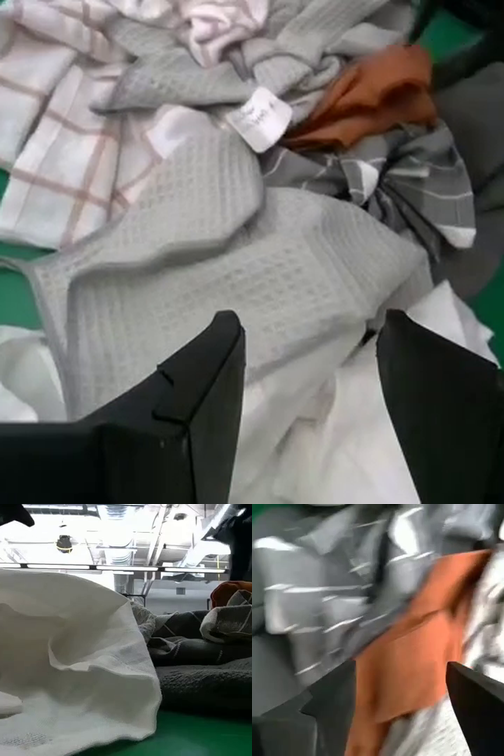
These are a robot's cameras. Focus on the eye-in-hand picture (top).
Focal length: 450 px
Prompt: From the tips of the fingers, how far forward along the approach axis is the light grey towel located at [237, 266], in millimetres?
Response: Approx. 153 millimetres

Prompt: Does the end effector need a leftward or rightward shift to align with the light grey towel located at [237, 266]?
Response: Left

